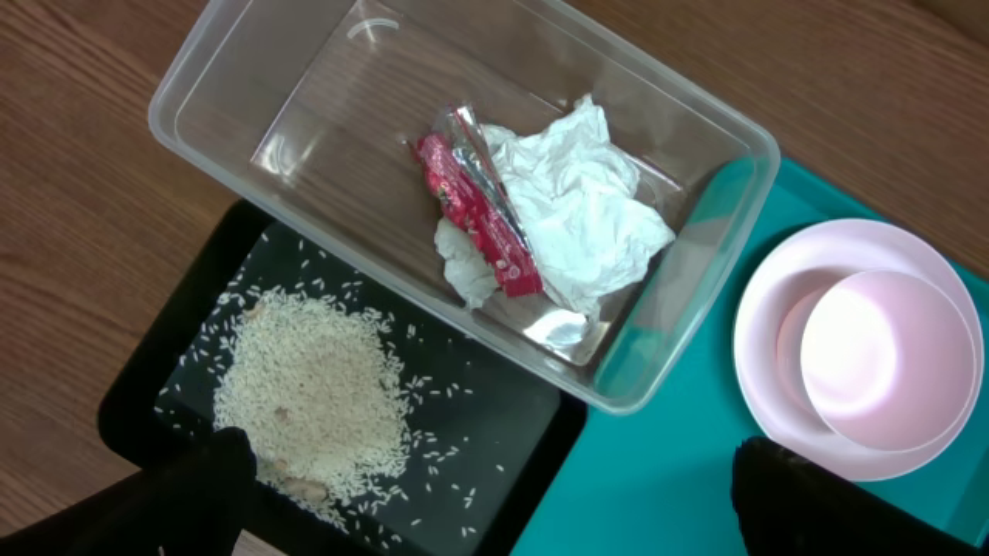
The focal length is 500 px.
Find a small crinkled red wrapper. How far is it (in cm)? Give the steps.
Pixel: (478, 216)
Endpoints: (440, 126), (511, 295)
Span in the image = √((511 − 440)² + (295 − 126)²) = 183 px
Physical span ≈ 11.9 cm
Distance from the camera = focal length × physical span / span in the image = 500 × 11.9 / 183 = 32.5 cm
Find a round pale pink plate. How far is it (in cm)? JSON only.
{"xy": [765, 294], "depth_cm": 36.8}
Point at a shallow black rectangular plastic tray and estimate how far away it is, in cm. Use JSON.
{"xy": [510, 425], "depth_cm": 36.2}
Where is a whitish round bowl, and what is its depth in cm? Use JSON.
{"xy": [873, 355], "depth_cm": 37.2}
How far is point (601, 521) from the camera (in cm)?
36.1
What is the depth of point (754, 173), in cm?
29.3
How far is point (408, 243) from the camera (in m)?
0.367
